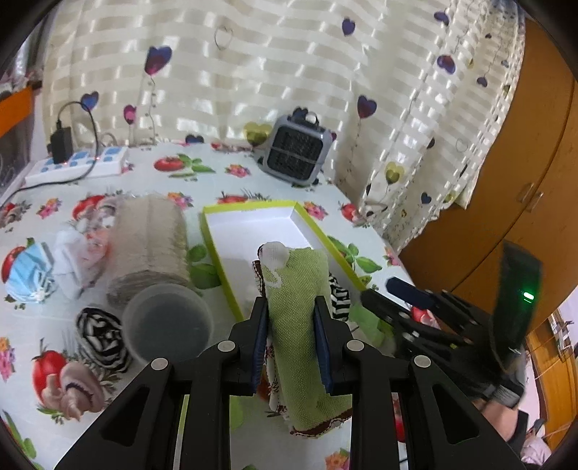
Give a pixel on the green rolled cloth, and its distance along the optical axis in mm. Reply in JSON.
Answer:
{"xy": [302, 325], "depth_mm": 101}

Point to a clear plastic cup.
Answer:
(168, 324)

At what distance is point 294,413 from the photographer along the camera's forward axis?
85 mm

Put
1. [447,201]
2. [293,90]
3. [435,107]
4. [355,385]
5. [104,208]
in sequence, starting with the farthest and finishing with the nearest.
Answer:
1. [447,201]
2. [435,107]
3. [293,90]
4. [104,208]
5. [355,385]

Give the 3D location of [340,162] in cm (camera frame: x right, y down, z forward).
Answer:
(15.4, -24.5, 61.3)

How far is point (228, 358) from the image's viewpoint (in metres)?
0.071

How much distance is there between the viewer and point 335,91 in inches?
18.03

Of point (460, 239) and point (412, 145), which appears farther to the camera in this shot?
point (460, 239)

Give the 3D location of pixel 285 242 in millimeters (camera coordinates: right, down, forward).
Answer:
(-4, -5, 318)

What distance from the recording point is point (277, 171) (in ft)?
1.456

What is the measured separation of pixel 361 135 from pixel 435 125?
0.933 ft

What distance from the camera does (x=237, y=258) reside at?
10.58 inches

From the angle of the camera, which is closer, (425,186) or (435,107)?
(435,107)

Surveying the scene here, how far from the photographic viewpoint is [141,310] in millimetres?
131

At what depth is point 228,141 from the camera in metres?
0.489

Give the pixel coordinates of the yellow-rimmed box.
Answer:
(211, 231)

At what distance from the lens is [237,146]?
1.672 ft

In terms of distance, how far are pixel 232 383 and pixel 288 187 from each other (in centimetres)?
41.7

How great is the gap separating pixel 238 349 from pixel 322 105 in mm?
576

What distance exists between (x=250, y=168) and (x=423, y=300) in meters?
0.410
